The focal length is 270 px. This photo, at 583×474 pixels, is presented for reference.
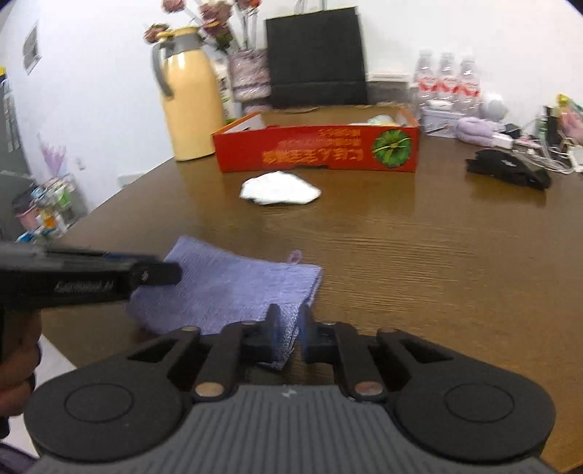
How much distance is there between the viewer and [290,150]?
39.1 centimetres

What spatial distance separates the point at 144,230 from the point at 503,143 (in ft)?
2.43

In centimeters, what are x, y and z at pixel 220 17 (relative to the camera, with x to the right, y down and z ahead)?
(-17.1, -54.5, 46.9)

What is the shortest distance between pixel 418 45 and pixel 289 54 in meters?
0.35

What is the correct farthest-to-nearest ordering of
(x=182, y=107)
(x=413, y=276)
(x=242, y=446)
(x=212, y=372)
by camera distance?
1. (x=182, y=107)
2. (x=413, y=276)
3. (x=212, y=372)
4. (x=242, y=446)

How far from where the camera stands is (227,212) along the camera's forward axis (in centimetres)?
32.5

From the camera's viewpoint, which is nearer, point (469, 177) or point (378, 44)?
point (469, 177)

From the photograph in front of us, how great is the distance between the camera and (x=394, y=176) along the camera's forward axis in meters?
0.36

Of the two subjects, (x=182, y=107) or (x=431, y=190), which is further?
(x=182, y=107)

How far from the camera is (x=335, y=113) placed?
53.5 centimetres

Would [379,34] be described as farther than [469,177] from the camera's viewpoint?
Yes

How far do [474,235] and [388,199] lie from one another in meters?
0.11

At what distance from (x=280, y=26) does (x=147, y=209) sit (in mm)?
554

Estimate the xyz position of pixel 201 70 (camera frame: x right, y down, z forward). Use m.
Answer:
(-0.190, -0.367, 0.469)

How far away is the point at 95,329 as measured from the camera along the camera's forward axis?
0.19 meters

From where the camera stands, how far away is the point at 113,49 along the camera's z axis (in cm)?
74.9

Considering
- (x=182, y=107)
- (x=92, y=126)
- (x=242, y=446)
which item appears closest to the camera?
(x=242, y=446)

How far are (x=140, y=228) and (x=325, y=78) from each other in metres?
0.54

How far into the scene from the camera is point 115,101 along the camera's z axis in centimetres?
91.3

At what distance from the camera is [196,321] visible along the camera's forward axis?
17.9 cm

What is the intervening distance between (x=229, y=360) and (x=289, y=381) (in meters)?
0.09

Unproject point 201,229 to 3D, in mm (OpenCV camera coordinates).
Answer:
(-102, -16, 300)

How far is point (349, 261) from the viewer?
227 mm
